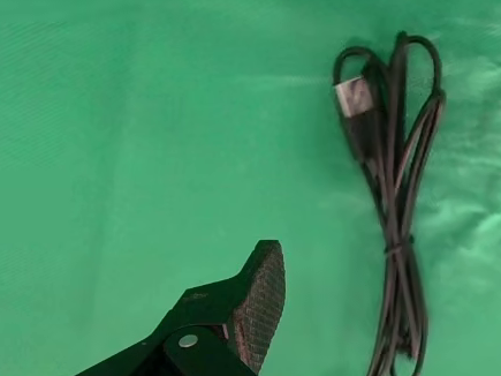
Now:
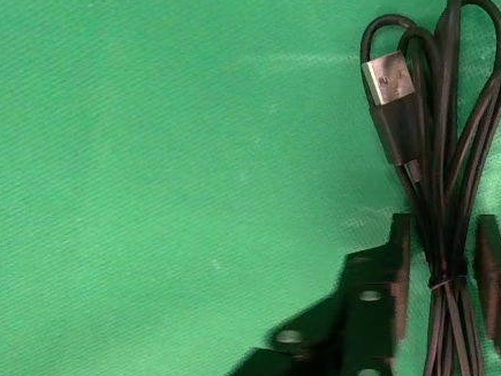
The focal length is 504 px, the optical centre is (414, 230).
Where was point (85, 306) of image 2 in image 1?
[112, 271]
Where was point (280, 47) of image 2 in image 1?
[270, 70]
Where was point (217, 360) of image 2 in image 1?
hidden
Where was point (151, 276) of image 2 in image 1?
[166, 247]
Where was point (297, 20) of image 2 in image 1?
[284, 50]
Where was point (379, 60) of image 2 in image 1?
[346, 83]
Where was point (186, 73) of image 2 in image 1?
[196, 88]
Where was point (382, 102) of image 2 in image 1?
[349, 115]
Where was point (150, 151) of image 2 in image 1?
[167, 148]
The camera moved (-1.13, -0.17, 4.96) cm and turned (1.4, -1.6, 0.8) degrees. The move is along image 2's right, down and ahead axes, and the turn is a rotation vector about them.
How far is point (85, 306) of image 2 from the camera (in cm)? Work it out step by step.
Match in image 1: (112, 271)
Lens distortion: small
Corrected for the turn = (112, 271) rotated by (-1.4, 1.6, -0.8) degrees = (131, 287)
Parallax in x = 131 − 85 = 46 px
Pixels from centre = 131 − 414 = -283 px
Depth = (focal length × move right − pixels from centre × move ahead) ÷ parallax = (504 × (-1.13) − (-283) × 4.96) ÷ 46 = (-569.52 − (-1403.68)) ÷ 46 = 834.16 ÷ 46 = 18.1 cm
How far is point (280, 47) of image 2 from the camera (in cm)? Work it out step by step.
Match in image 1: (270, 70)
Lens distortion: small
Corrected for the turn = (270, 70) rotated by (-1.4, 1.6, -0.8) degrees = (284, 86)
Parallax in y = 86 − 47 = 39 px
Pixels from centre = 86 − 230 = -144 px
Depth = (focal length × move down − pixels from centre × move ahead) ÷ parallax = (504 × (-0.17) − (-144) × 4.96) ÷ 39 = (-85.68 − (-714.24)) ÷ 39 = 628.56 ÷ 39 = 16.1 cm
